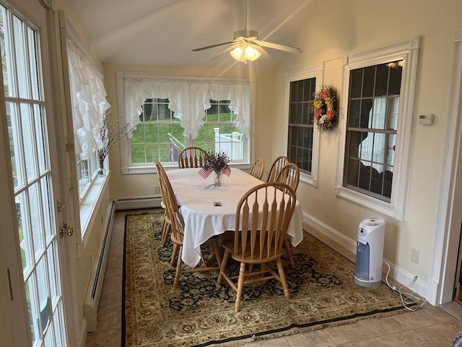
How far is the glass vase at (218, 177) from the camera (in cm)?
349.7
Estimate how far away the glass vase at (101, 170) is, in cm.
451.8
